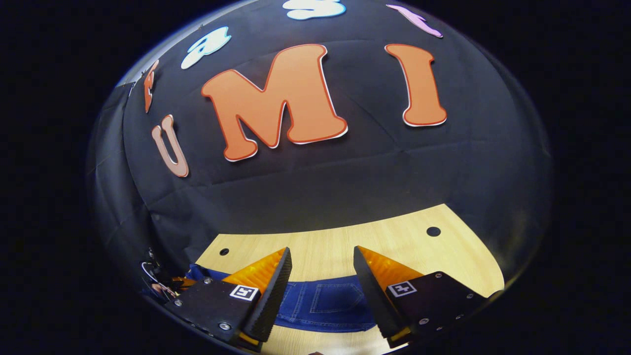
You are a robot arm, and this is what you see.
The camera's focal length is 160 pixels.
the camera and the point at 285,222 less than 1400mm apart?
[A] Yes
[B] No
A
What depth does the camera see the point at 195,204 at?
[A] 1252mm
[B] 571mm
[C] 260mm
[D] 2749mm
B
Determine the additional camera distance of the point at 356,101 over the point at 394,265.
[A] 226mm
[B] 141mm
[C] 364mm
A
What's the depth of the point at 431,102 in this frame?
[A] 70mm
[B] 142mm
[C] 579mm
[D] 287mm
D
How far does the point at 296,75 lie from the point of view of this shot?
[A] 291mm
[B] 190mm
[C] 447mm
A
